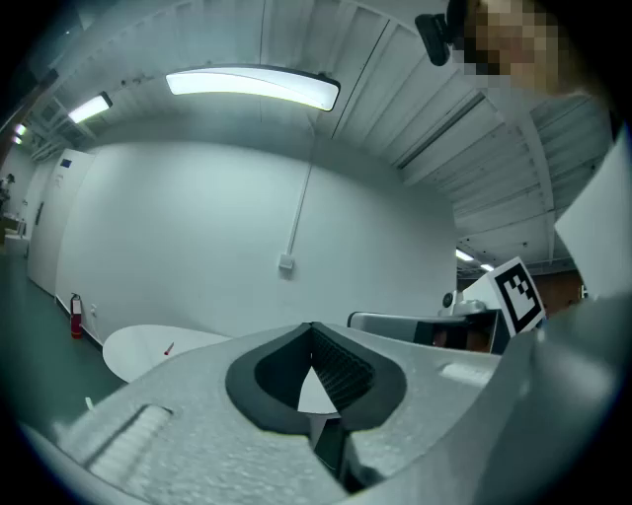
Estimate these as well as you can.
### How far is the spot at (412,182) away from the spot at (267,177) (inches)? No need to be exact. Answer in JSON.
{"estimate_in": 56}

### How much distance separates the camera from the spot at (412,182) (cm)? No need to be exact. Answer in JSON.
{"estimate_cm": 132}

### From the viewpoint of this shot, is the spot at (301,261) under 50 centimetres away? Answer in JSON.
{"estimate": false}

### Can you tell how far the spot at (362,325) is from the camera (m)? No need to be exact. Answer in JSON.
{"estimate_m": 0.13}

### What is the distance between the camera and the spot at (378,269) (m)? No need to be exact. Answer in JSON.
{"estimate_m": 1.15}

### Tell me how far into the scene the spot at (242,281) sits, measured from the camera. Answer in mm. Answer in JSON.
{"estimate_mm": 918}

